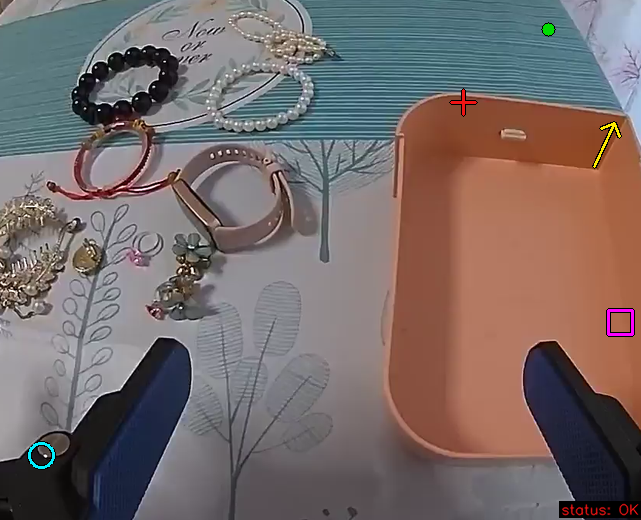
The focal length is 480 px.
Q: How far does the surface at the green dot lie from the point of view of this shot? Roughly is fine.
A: approx. 13 inches
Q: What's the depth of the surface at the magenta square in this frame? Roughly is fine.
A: approx. 8 inches
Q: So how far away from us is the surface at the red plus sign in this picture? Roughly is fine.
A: approx. 9 inches
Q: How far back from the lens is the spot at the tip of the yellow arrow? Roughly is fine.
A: approx. 9 inches
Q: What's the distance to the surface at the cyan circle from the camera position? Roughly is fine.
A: approx. 3 inches
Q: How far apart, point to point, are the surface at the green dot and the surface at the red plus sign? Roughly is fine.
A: approx. 8 inches
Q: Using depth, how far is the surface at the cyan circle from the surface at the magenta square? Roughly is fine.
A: approx. 10 inches
